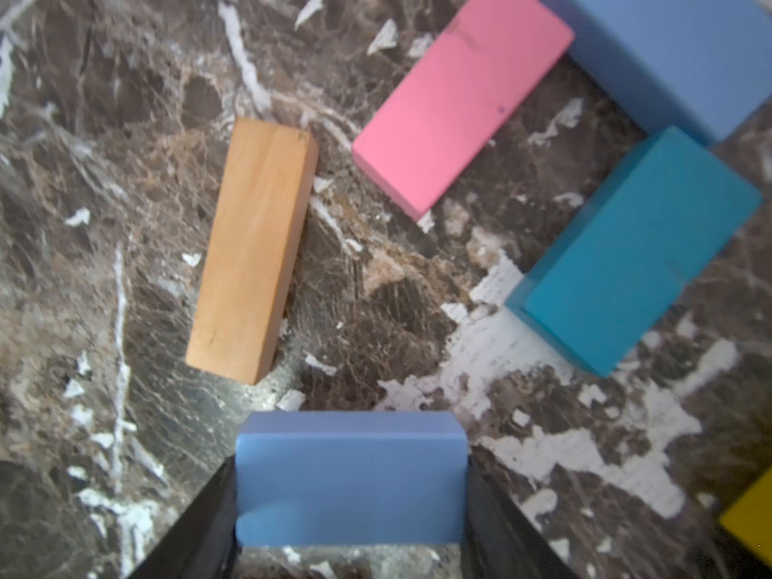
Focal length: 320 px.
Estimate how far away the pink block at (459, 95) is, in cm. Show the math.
True size ≈ 2.9 cm
Opposite edges: (418, 60), (498, 128)
Apparent size = sqrt((498 - 418)^2 + (128 - 60)^2) = 105 px
Distance from the camera = focal length * true size / apparent size = 320 * 2.9 / 105 = 8.8 cm
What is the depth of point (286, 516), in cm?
8.5
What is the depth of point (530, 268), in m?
0.104
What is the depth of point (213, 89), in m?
0.115
